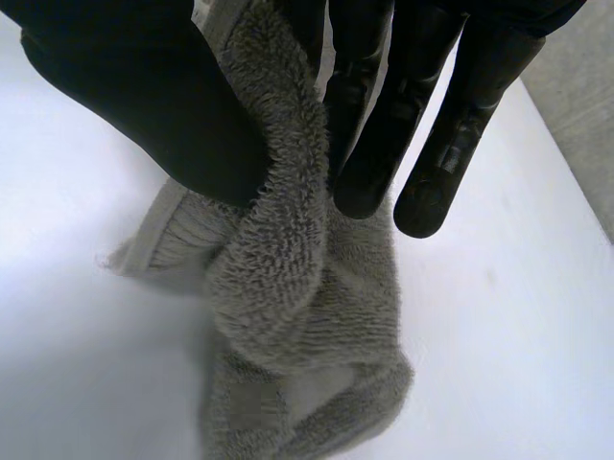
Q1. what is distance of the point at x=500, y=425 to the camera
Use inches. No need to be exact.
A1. About 13 inches.

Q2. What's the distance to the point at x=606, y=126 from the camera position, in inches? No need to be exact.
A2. About 22 inches.

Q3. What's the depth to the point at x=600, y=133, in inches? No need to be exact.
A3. About 22 inches.

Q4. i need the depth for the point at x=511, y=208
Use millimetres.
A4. About 449 millimetres.

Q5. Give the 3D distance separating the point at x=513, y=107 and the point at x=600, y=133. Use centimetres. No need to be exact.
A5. About 13 centimetres.

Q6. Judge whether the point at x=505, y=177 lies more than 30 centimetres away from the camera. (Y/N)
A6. Y.

